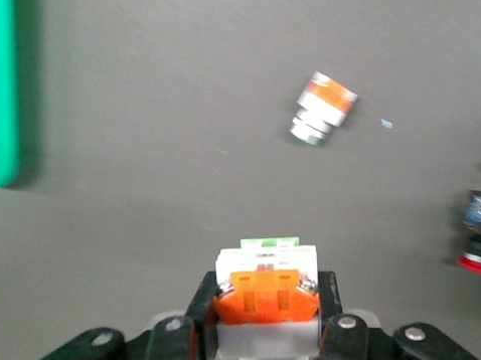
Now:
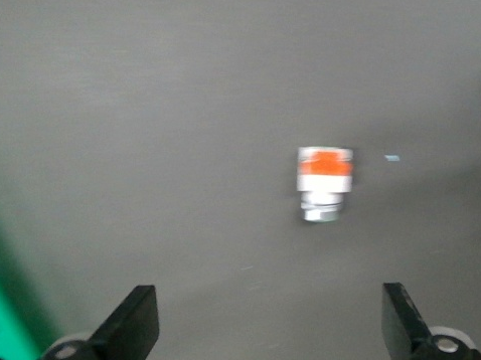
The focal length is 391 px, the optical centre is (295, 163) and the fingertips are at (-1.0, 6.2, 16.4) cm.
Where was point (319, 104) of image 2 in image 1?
[351, 45]
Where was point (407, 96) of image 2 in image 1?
[425, 78]
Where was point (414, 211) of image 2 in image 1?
[380, 177]
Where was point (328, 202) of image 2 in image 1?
[317, 127]
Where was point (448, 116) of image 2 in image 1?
[449, 114]
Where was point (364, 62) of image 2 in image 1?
[406, 31]
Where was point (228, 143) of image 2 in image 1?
[263, 38]
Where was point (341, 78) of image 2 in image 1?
[380, 34]
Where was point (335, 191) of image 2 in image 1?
[327, 121]
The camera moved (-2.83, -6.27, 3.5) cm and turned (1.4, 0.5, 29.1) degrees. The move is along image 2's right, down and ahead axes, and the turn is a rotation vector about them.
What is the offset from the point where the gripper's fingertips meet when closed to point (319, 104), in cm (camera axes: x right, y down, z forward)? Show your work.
Match in image 1: (351, 45)
Lens distortion: small
Corrected for the turn = (351, 45) rotated by (-1.4, -0.5, -29.1) degrees = (286, 44)
Parallax in y = 44 - 104 = -60 px
Pixels from centre = 44 - 163 = -119 px
Depth = (focal length × move down - pixels from centre × move ahead) / parallax = (391 × (-6.27) - (-119) × 3.5) / (-60) = (-2451.57 - (-416.5)) / (-60) = -2035.07 / (-60) = 33.9 cm
Right of the camera = (x - centre x) × depth / focal length = (319 - 295) × 33.9 / 391 = 2.1 cm
Down from the camera = (y - centre y) × depth / focal length = (104 - 163) × 33.9 / 391 = -5.1 cm
From the fingertips = (right, down, depth) - fingertips = (2.1, -5.1, 33.9) - (-1.0, 6.2, 16.4) = (3.1, -11.3, 17.5) cm
Is that point where the fingertips would close? no
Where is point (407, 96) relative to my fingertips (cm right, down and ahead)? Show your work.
Match in image 1: (425, 78)
Lens distortion: small
Corrected for the turn = (425, 78) rotated by (-1.4, -0.5, -29.1) degrees = (366, 37)
Parallax in y = 37 - 96 = -59 px
Pixels from centre = 37 - 163 = -126 px
Depth = (focal length × move down - pixels from centre × move ahead) / parallax = (391 × (-6.27) - (-126) × 3.5) / (-59) = (-2451.57 - (-441)) / (-59) = -2010.57 / (-59) = 34.1 cm
Right of the camera = (x - centre x) × depth / focal length = (407 - 295) × 34.1 / 391 = 9.8 cm
Down from the camera = (y - centre y) × depth / focal length = (96 - 163) × 34.1 / 391 = -5.8 cm
From the fingertips = (right, down, depth) - fingertips = (9.8, -5.8, 34.1) - (-1.0, 6.2, 16.4) = (10.8, -12.0, 17.7) cm
Is that point where the fingertips would close? no
